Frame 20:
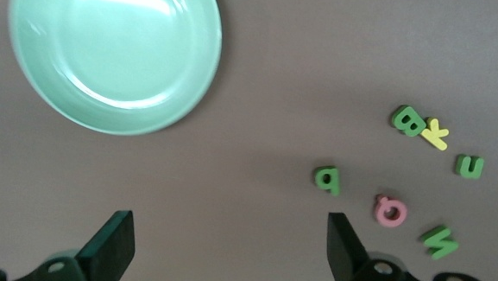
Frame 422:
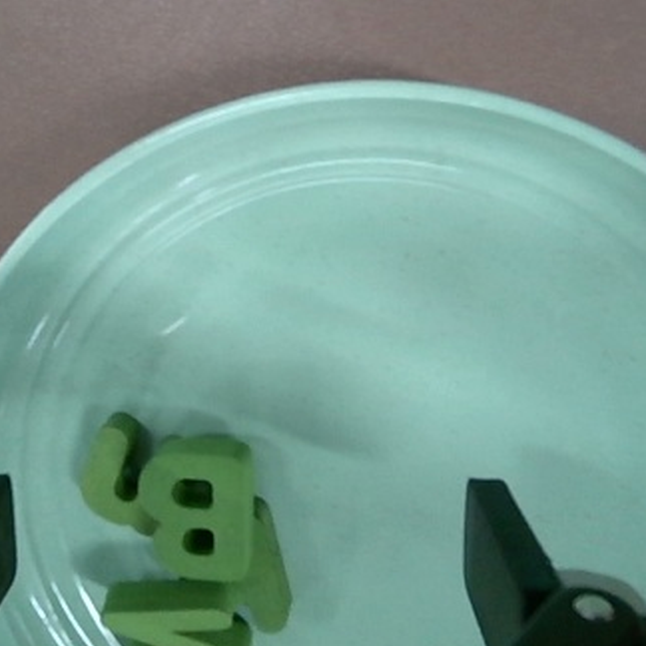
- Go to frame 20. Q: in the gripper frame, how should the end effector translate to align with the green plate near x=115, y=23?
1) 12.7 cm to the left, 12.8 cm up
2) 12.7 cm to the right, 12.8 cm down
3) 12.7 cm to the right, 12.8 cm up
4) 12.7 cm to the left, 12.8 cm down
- 1
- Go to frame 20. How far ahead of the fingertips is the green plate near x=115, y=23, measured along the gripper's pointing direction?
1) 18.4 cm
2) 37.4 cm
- 1
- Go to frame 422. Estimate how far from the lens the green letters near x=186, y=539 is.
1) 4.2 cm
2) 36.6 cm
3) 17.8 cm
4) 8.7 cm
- 3
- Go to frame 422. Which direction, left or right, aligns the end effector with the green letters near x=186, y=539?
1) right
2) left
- 2
